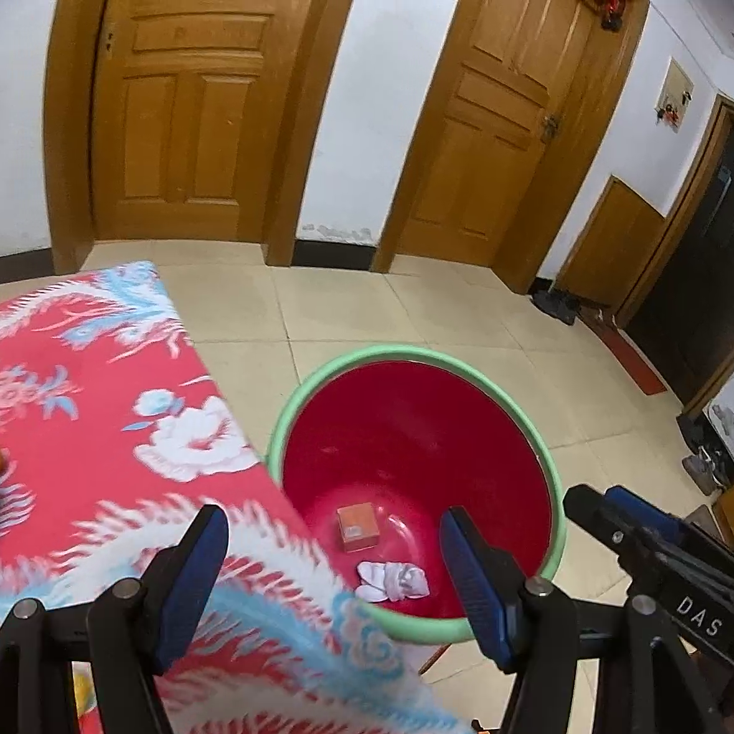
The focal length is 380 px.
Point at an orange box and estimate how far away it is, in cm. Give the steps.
Location: (358, 528)
Opposite edges: (338, 530), (378, 523)
Size in pixels = sqrt((378 - 338)^2 + (530 - 523)^2) = 41 px
True size: about 4.9 cm
Depth = focal length * true size / size in pixels = 380 * 4.9 / 41 = 45.4 cm
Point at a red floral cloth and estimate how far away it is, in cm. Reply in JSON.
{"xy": [81, 436], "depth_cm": 19.5}
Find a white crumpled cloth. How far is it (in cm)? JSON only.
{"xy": [392, 581], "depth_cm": 42.2}
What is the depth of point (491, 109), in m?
1.232
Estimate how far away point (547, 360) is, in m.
1.484
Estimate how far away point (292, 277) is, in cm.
141.6
